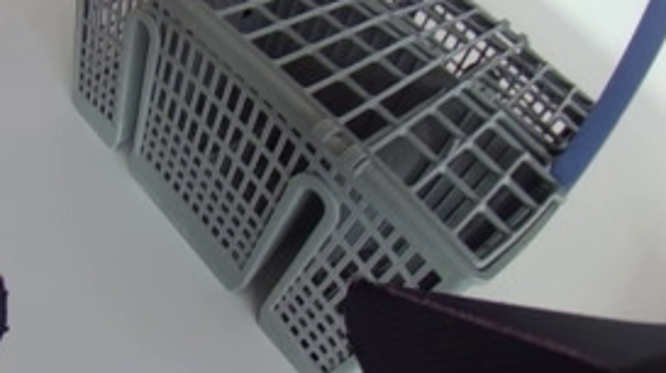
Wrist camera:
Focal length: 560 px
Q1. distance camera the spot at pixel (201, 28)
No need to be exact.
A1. 19 centimetres

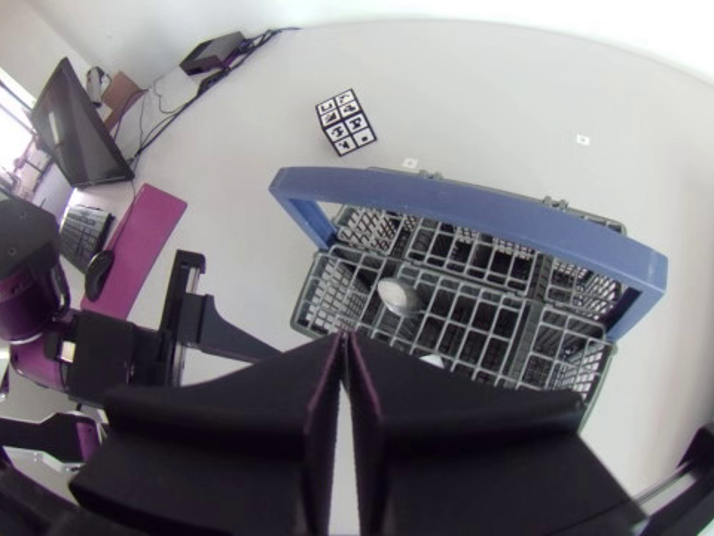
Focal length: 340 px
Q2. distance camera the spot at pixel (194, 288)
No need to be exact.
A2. 20 centimetres

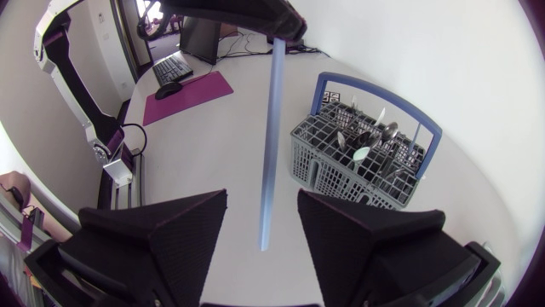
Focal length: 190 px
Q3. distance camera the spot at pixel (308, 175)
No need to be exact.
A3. 35 centimetres

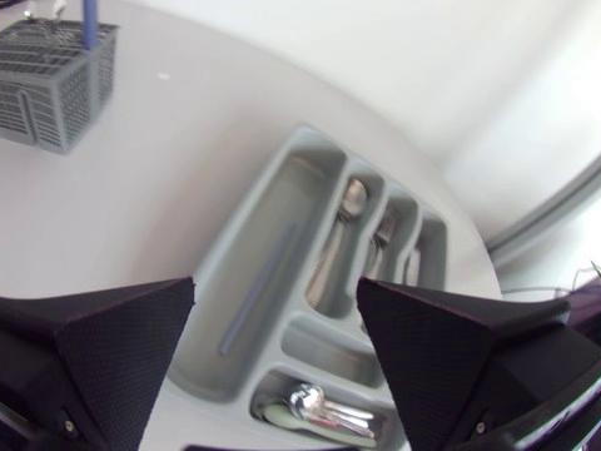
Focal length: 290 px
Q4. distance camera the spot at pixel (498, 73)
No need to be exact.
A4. 46 centimetres

